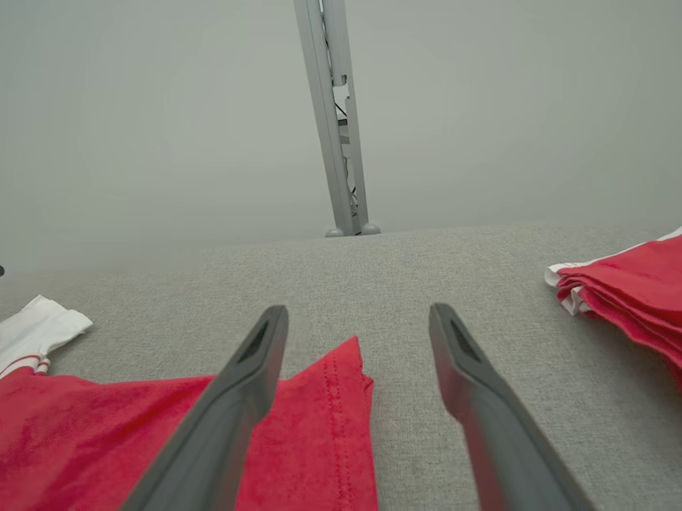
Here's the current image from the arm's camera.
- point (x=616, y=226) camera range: 35.4 cm
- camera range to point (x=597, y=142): 59.7 cm
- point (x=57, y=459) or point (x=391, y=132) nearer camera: point (x=57, y=459)
